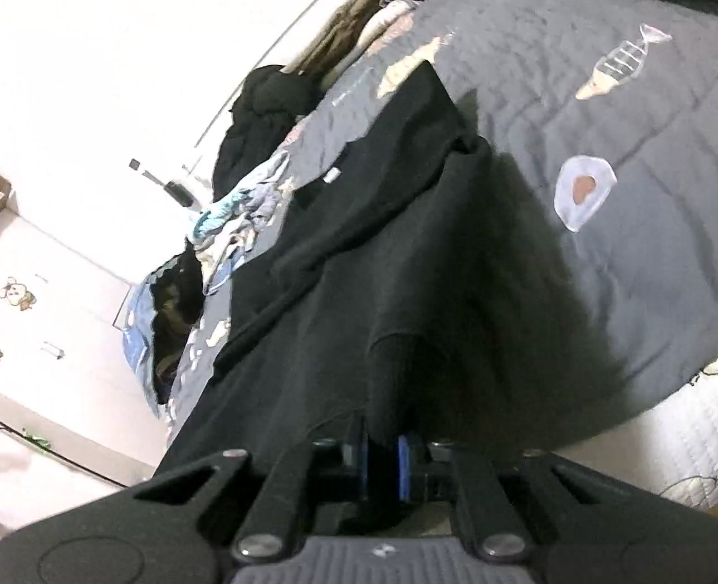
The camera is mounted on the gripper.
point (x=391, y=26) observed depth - 51.9 inches
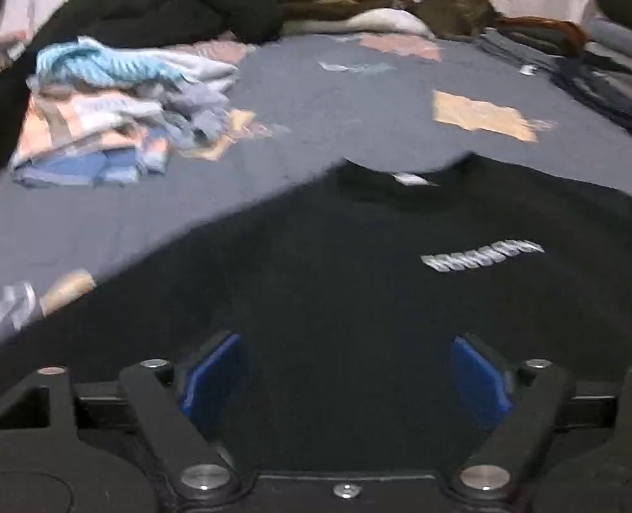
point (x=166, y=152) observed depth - 25.7 inches
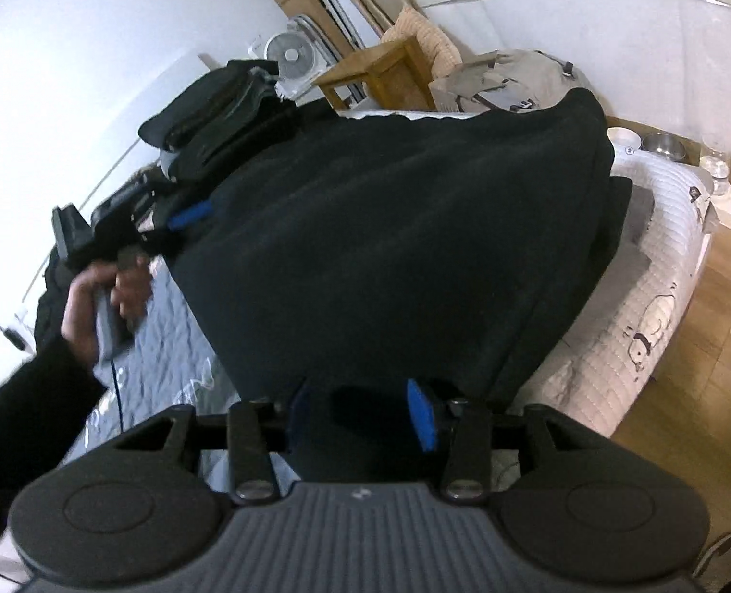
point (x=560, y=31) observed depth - 27.4 inches
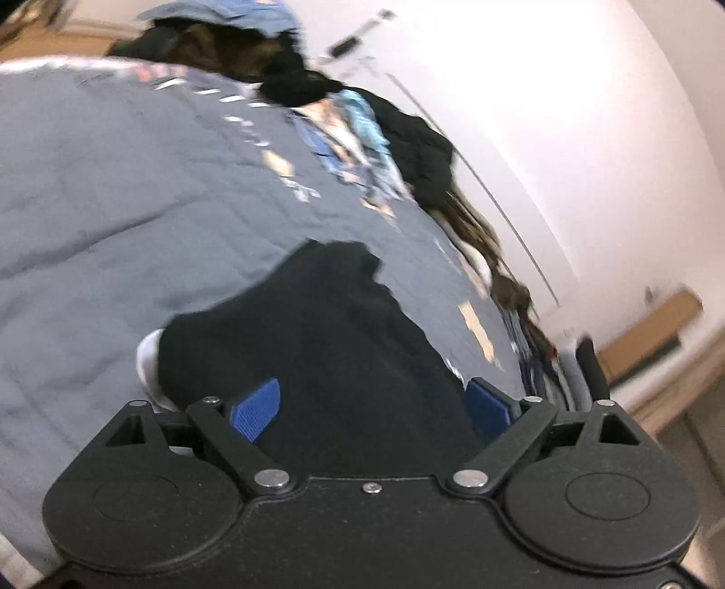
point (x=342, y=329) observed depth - 12.5 inches
